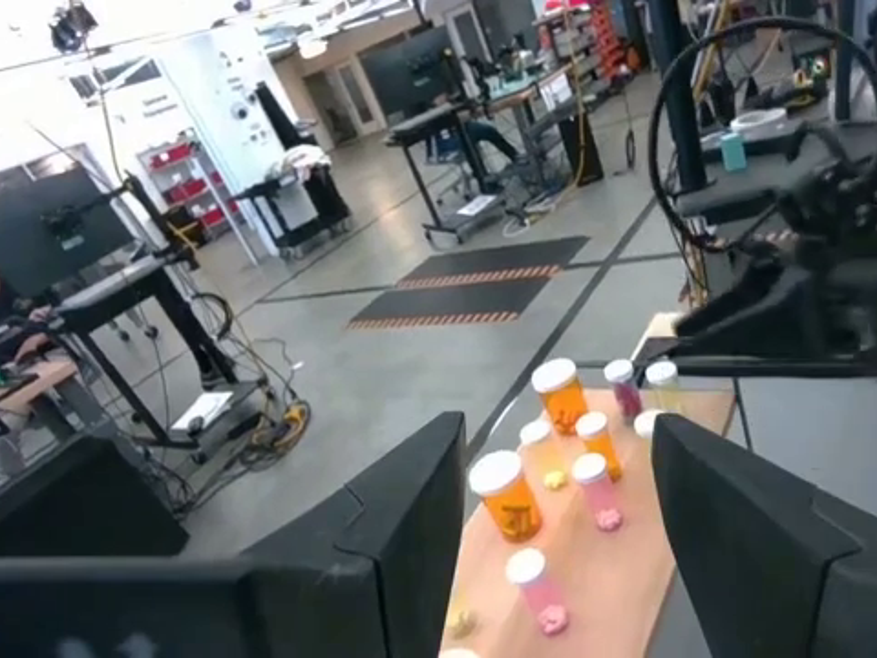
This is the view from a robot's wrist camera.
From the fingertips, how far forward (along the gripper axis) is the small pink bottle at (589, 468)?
296 millimetres
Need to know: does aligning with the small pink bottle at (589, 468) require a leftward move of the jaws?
nope
